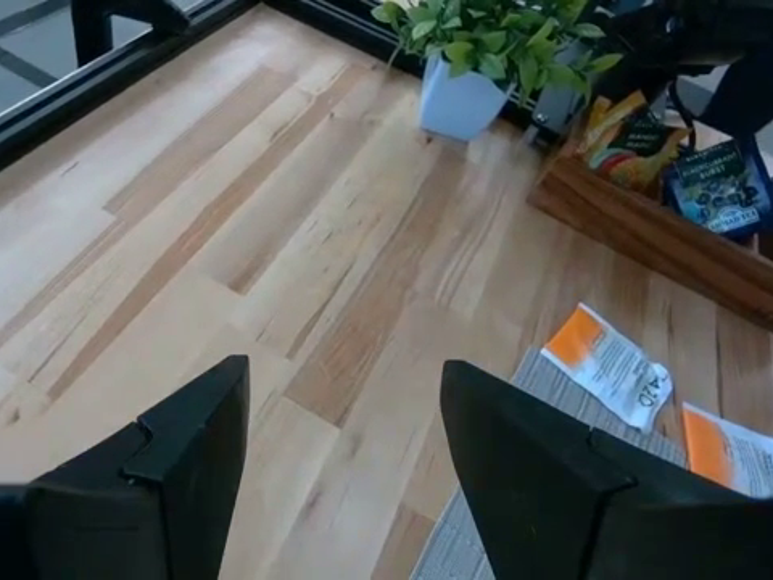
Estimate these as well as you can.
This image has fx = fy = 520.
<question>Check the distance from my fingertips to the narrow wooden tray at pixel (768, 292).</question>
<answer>Roughly 44.3 cm</answer>
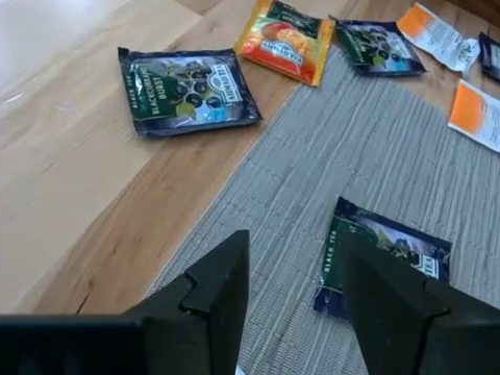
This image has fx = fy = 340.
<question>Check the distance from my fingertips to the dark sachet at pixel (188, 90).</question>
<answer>Roughly 13.6 cm</answer>
